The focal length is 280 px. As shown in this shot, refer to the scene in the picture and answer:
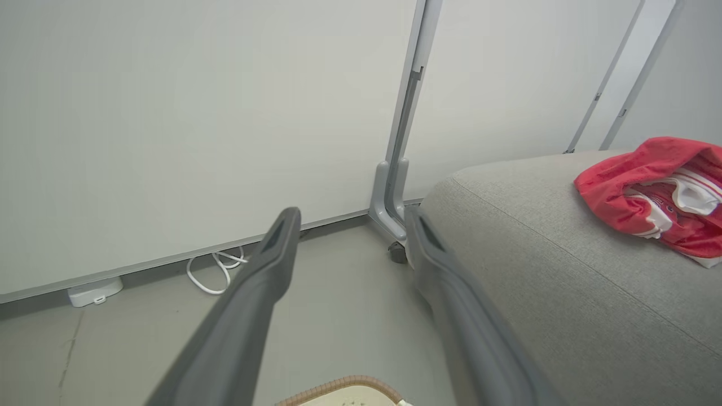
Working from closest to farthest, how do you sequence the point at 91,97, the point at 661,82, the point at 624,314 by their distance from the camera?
the point at 624,314, the point at 91,97, the point at 661,82

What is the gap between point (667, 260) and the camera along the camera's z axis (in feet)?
1.109

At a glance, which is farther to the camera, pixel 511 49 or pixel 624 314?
pixel 511 49

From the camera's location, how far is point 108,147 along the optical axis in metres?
0.452

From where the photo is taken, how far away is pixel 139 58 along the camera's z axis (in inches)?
16.50

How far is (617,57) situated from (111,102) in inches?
68.51

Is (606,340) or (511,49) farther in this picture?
(511,49)

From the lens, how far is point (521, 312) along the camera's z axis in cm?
40.5

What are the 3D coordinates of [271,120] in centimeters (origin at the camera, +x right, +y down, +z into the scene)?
(-18.8, -15.5, 58.1)

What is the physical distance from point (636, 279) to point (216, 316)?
17.99 inches

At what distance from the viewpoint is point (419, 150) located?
2.872 ft

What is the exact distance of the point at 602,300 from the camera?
1.074ft

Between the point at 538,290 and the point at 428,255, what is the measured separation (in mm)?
406

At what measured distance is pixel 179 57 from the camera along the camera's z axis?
44.7cm

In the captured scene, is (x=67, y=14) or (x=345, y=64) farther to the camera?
(x=345, y=64)

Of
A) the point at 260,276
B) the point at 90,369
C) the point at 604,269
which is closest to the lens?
the point at 260,276

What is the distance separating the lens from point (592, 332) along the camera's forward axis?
32.9cm

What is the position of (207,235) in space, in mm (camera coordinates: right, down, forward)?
(-354, 95, 632)

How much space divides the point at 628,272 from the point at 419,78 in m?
0.595

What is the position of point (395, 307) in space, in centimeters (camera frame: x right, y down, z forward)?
(8.3, 27.4, 67.0)

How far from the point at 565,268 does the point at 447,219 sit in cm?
20.1

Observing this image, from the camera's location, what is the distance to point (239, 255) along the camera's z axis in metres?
0.742

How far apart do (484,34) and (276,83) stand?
0.597 meters
